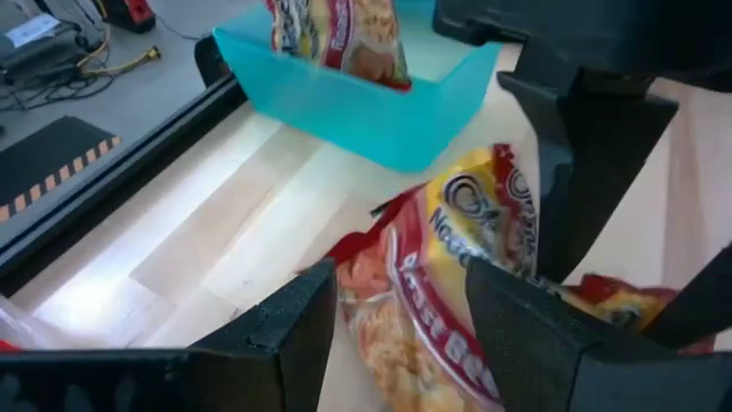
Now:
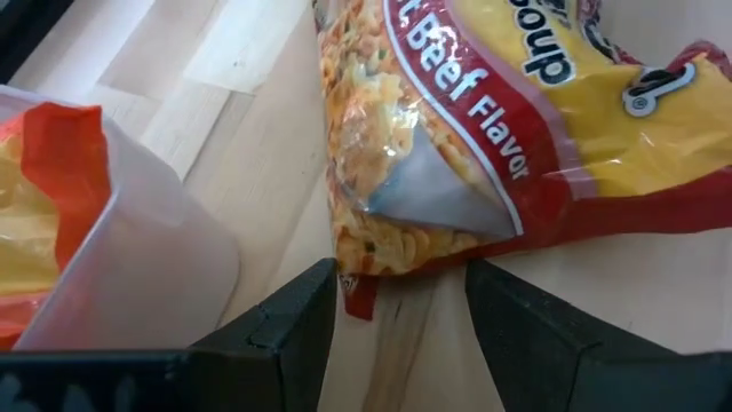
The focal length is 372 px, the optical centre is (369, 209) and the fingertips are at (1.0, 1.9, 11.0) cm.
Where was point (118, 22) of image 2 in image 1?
[162, 222]
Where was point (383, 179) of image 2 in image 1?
out of view
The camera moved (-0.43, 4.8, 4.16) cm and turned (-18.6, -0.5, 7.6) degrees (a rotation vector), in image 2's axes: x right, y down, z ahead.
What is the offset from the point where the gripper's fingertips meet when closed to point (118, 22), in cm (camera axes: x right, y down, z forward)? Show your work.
Same point in image 1: (162, 222)
Lens distortion: small
Corrected for the turn = (162, 222) rotated by (18.6, 0.5, -7.6) degrees = (156, 127)
Parallax in y = 127 - 22 = 105 px
Pixels from centre = 127 - 209 = -82 px
Depth = (focal length × move down - pixels from centre × move ahead) / parallax = (372 × 4.8 - (-82) × 4.16) / 105 = (1785.6 - (-341.12)) / 105 = 2126.72 / 105 = 20.3 cm
Right of the camera ≈ -13.9 cm
Down from the camera ≈ -10.4 cm
From the fingertips = (right, down, depth) - fingertips = (-13.9, -10.4, 20.3) - (1.0, 1.9, 11.0) = (-14.9, -12.3, 9.3) cm
Between the fingers? no
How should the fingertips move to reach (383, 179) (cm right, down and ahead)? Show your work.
Same point in image 1: out of view, so can't triangulate
Depth ≈ 9.3 cm
Right of the camera = (x - centre x) × depth / focal length = (383 - 369) × 9.3 / 372 = 0.4 cm
Down from the camera = (y - centre y) × depth / focal length = (179 - 209) × 9.3 / 372 = -0.8 cm
From the fingertips = (right, down, depth) - fingertips = (0.4, -0.8, 9.3) - (1.0, 1.9, 11.0) = (-0.6, -2.7, -1.7) cm
Between the fingers? no
